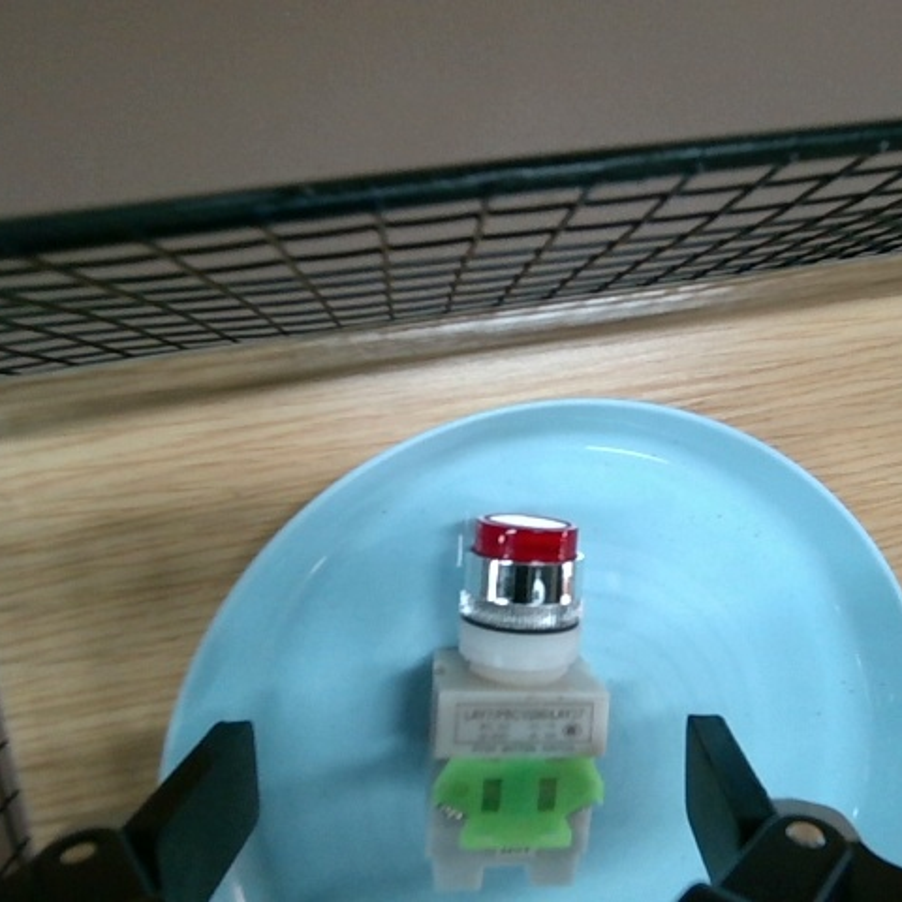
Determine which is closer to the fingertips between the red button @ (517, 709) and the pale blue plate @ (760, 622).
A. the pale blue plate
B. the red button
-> B
